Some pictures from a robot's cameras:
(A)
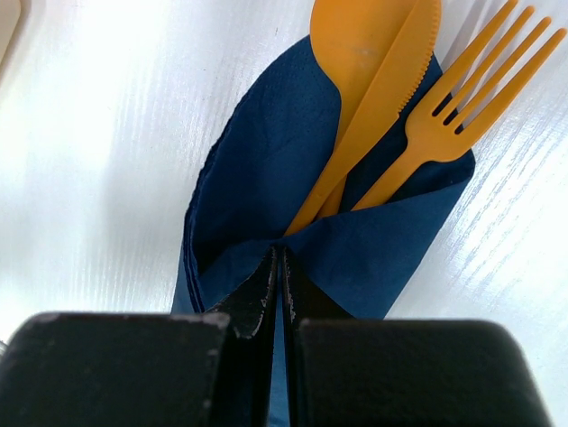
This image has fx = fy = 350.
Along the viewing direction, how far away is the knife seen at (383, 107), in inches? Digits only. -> 4.5
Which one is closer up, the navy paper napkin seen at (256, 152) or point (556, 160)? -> point (556, 160)
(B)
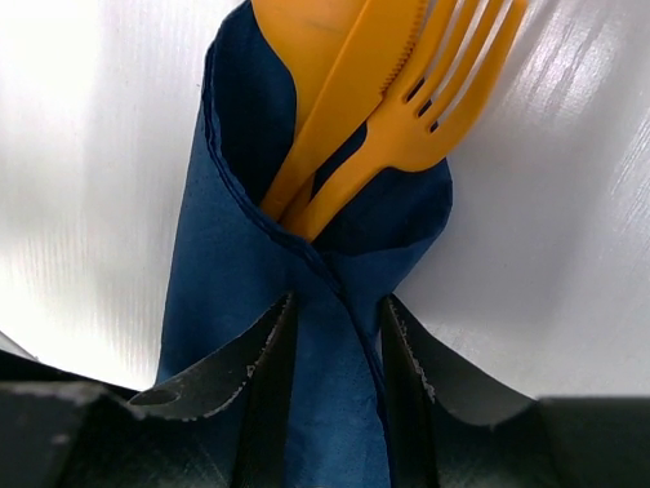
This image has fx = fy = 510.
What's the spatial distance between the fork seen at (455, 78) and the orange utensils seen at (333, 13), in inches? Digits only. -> 1.3
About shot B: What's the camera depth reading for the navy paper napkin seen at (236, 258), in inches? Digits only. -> 6.1
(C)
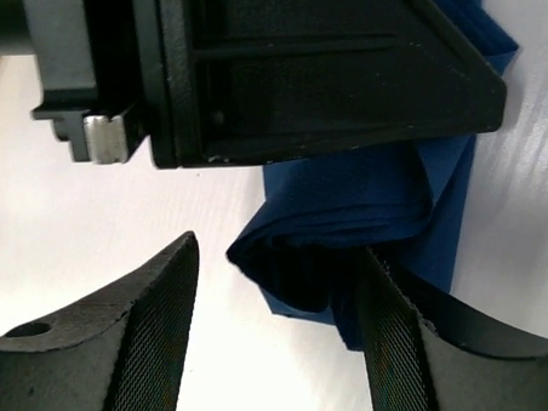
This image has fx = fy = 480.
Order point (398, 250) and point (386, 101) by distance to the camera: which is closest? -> point (386, 101)
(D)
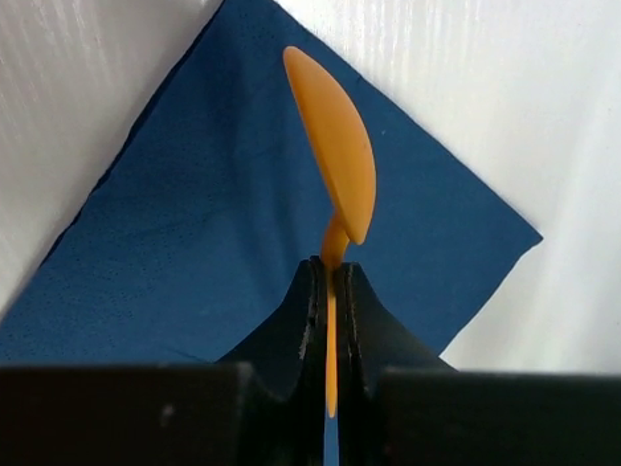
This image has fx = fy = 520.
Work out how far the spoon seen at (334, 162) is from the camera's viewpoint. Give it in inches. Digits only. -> 4.7
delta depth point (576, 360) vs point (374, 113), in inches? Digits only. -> 8.0
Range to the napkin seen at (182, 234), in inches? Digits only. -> 6.6
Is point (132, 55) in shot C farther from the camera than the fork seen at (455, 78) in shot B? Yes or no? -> No
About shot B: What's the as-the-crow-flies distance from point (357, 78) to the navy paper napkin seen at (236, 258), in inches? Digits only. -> 2.6
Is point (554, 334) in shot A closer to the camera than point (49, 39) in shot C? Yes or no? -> No
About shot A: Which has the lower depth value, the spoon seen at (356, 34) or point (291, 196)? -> spoon seen at (356, 34)
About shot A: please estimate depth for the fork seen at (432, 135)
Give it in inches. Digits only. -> 4.5
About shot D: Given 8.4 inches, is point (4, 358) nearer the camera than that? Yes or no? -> Yes
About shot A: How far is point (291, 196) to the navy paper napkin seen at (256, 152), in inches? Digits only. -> 0.9
